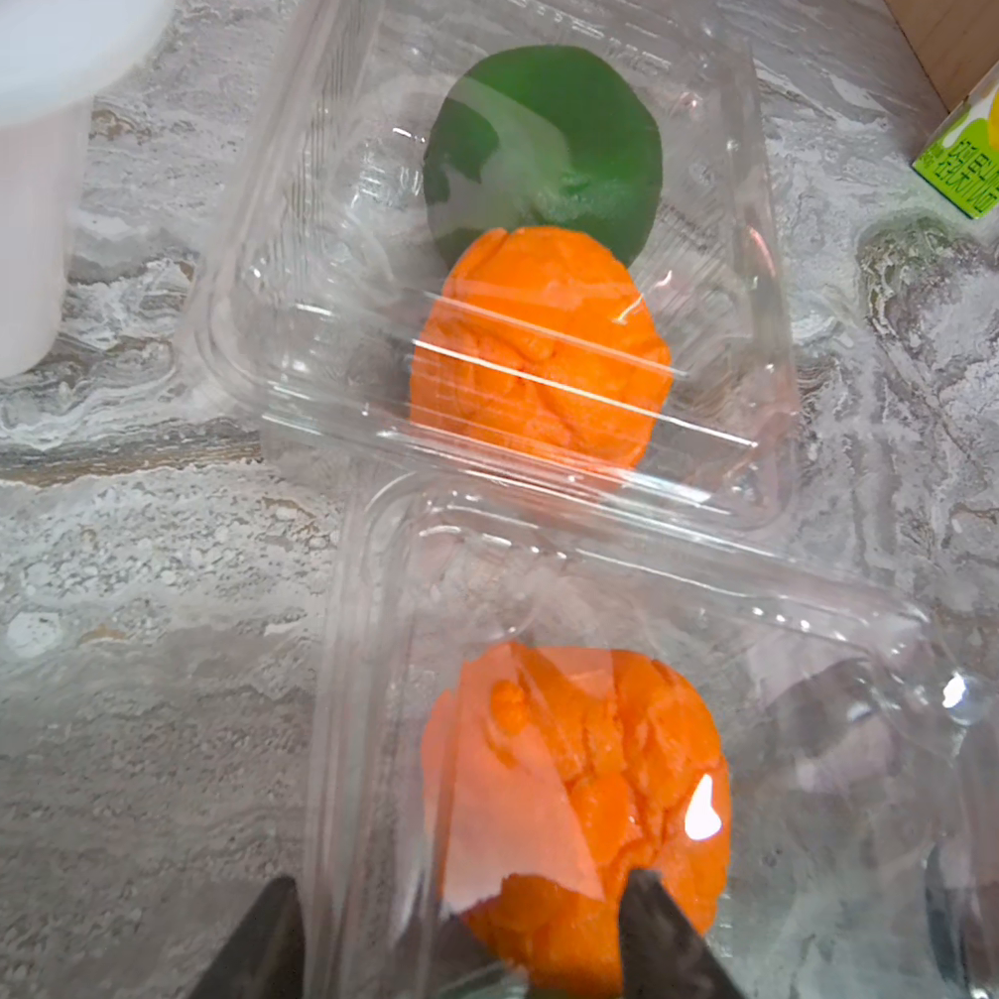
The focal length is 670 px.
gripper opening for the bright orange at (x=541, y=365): 6.6 cm
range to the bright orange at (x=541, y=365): 17.1 cm
